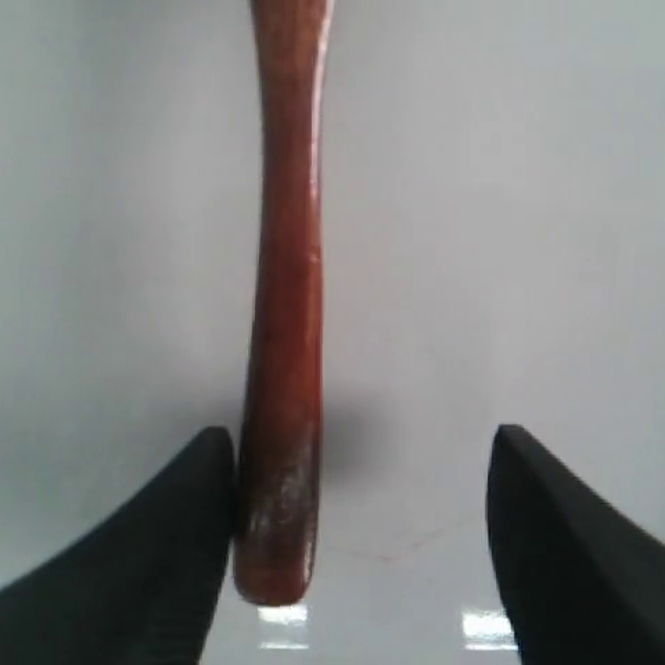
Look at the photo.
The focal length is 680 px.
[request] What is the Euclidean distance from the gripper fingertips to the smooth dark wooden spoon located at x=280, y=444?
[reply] ~0.8 in
